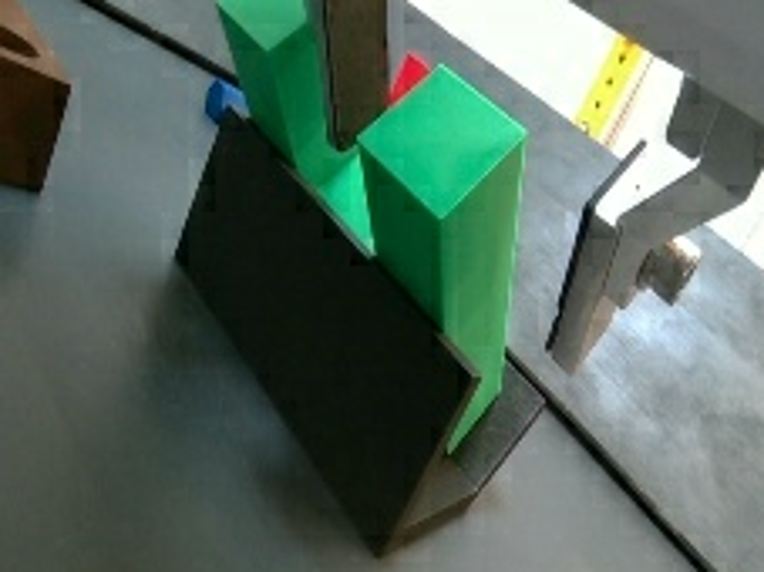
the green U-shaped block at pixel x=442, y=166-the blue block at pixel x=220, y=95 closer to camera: green U-shaped block
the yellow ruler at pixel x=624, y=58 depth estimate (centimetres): 52.8
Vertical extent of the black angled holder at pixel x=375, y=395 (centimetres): 4.7
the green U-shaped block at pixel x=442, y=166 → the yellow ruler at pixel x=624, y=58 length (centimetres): 48.1
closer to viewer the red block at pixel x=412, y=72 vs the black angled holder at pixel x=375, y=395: black angled holder
